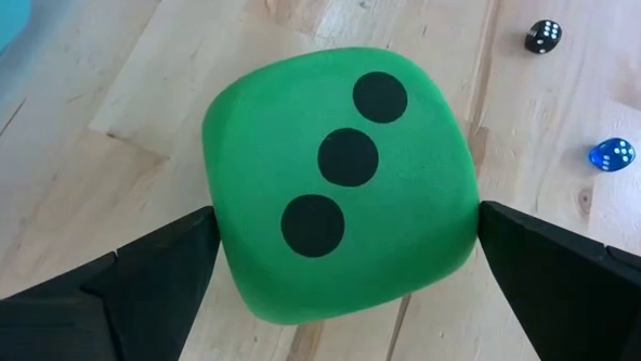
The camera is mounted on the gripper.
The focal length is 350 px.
Query: Suppose the small blue die at column 613, row 154 stays put and the bright green die at column 339, row 162 is blown toward it. Would the bright green die at column 339, row 162 drift to the right in the photo?
Result: yes
Query: If I'm looking into the lens and want the small blue die at column 613, row 154 moved next to the bright green die at column 339, row 162, do I move it to my right or left?
Result: right
